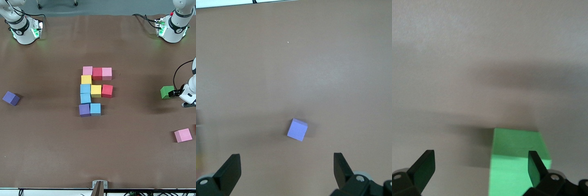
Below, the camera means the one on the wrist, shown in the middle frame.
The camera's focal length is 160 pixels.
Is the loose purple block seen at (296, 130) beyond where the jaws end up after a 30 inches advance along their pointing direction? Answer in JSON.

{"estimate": false}

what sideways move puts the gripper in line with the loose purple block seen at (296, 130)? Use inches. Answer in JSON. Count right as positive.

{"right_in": 0.5}

